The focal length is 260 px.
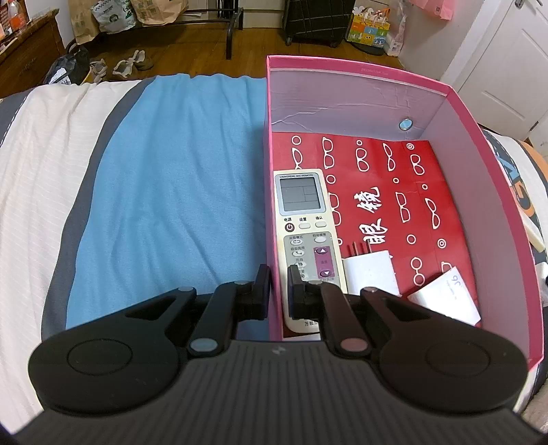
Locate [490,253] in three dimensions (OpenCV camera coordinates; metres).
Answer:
(0.199, 0.038, 0.176)

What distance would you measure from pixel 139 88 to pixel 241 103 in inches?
6.57

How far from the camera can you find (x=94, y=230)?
20.9 cm

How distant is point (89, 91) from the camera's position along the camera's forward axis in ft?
1.012

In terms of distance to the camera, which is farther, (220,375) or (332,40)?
(332,40)

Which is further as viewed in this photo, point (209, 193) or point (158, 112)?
point (158, 112)

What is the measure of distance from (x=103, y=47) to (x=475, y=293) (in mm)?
1874

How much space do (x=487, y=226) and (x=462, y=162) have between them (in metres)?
0.073

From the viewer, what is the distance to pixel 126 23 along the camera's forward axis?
0.839 meters

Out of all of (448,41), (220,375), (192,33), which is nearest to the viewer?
(220,375)

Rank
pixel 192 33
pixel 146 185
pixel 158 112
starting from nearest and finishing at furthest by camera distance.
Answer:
1. pixel 146 185
2. pixel 158 112
3. pixel 192 33

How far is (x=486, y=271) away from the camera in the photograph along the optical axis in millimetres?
178

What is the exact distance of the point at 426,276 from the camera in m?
0.201

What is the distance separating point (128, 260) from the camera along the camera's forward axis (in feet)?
0.665

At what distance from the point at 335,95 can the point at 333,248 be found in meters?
0.147

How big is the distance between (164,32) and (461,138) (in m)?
1.639

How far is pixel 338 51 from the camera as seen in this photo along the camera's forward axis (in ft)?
4.000

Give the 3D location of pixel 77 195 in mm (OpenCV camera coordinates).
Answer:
(-223, -19, 221)

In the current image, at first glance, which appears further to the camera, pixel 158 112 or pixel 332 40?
pixel 332 40

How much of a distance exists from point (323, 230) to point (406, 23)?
168.2 cm

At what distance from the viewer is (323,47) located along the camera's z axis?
47.98 inches

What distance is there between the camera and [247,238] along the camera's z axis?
22.6 cm

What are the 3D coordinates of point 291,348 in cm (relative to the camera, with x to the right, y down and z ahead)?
(0.4, 3.5, 6.0)
